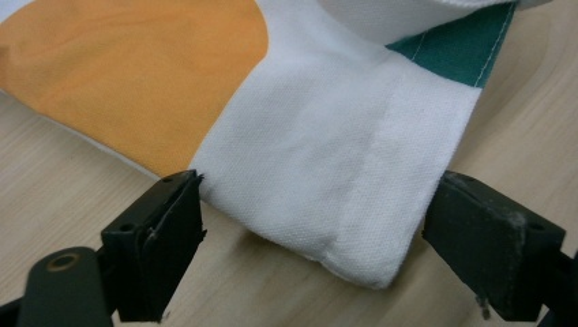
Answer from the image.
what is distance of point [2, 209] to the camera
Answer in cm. About 14.4cm from the camera.
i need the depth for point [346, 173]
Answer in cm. Roughly 11.0cm from the viewpoint.
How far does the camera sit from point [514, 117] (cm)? Estimated at 11.7cm.
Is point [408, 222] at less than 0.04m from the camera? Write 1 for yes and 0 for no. 0
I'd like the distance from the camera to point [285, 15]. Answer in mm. Estimated at 147mm.
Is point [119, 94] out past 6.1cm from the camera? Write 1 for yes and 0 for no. 1
